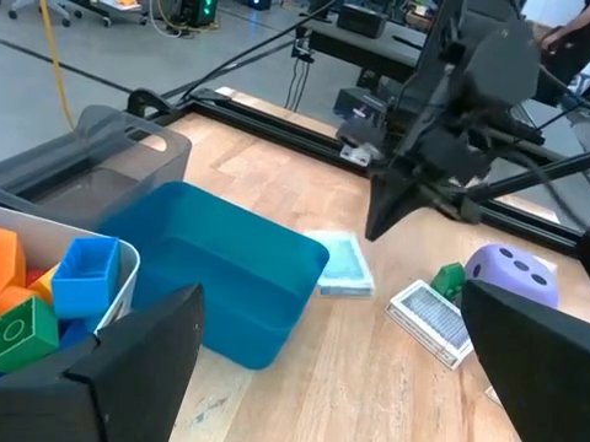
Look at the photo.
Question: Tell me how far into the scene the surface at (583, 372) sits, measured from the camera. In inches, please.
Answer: 2.6in

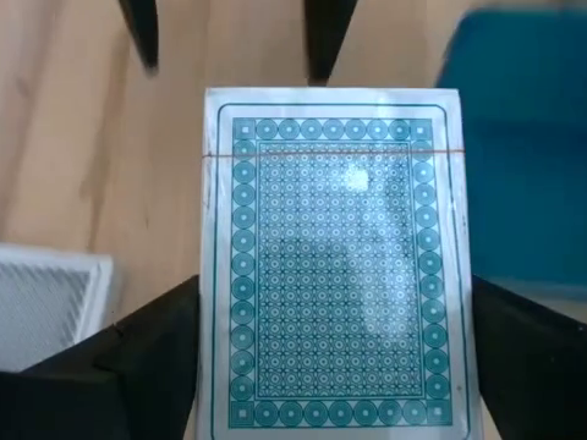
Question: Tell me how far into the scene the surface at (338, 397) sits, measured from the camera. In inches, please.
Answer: 3.6in

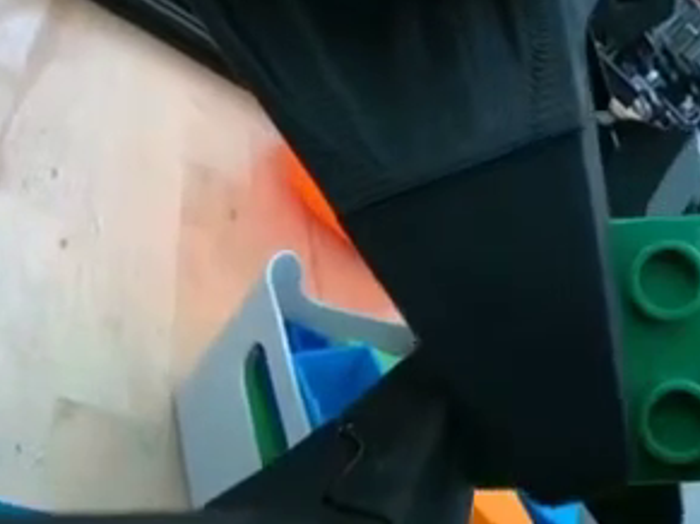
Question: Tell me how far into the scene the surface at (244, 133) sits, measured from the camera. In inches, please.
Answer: 21.3in

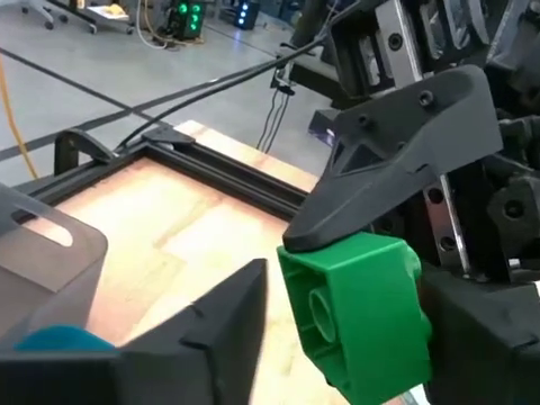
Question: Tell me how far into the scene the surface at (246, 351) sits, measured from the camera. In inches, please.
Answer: 3.2in

